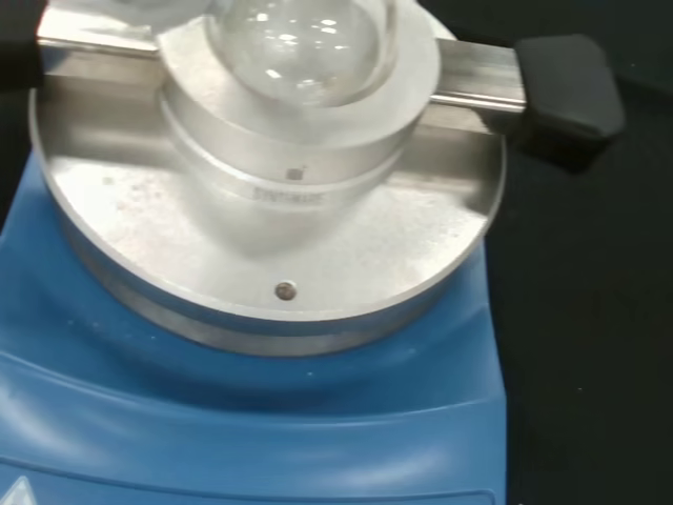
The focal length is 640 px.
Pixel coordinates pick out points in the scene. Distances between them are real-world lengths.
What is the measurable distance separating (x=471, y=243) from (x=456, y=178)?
0.070ft

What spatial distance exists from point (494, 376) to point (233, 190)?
0.325 ft

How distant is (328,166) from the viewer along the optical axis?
6.63 inches

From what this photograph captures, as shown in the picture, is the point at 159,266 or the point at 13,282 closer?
the point at 159,266

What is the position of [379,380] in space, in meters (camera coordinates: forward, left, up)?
(0.193, -0.012, -0.038)

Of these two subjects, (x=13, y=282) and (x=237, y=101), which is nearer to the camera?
(x=237, y=101)

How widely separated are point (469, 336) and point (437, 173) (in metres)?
0.054

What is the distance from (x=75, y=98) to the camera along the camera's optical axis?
6.97 inches

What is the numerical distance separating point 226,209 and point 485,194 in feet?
0.255

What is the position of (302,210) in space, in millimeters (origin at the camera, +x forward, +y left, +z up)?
(178, 10, 12)

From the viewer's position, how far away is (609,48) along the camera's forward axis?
391mm

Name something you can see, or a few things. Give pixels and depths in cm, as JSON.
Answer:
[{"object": "round-bottom flask", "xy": [300, 48], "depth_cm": 16.8}]

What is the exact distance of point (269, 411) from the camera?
0.181m

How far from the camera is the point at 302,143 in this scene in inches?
6.33

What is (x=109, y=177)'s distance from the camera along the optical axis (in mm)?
171

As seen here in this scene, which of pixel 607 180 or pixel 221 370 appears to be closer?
pixel 221 370

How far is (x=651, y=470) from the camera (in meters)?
0.264

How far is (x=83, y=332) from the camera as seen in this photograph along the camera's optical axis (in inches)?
7.18
